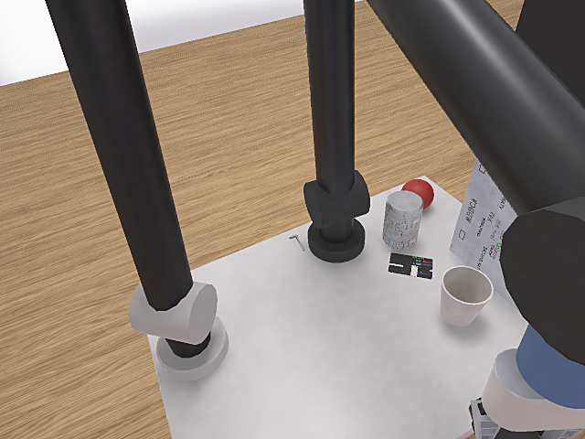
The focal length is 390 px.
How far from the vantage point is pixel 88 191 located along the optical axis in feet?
8.276

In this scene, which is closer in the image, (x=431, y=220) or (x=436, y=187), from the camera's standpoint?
(x=431, y=220)

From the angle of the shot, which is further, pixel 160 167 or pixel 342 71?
pixel 342 71

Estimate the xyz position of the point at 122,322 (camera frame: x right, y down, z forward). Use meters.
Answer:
(-0.778, 0.469, 1.758)

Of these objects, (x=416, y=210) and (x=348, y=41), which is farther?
(x=416, y=210)

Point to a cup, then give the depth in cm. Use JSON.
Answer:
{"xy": [466, 291], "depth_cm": 70.2}

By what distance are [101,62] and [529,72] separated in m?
0.370

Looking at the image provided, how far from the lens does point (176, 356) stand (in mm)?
653

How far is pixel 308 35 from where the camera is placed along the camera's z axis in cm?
56.4

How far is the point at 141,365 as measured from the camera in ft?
5.234

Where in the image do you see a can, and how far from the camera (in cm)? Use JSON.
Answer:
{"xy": [402, 219], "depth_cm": 76.9}

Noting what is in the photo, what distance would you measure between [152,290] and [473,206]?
56.9 cm

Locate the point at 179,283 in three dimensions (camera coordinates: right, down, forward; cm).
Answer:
(-16.1, 9.1, 55.0)

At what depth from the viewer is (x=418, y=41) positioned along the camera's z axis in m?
0.321

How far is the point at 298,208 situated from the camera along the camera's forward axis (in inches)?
88.00

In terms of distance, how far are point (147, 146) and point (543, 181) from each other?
0.383 m

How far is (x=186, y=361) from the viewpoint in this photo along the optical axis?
0.644m

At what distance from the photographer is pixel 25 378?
159.6cm

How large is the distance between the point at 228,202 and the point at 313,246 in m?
1.577

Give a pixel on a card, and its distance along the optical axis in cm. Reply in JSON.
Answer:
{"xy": [410, 265], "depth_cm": 79.7}
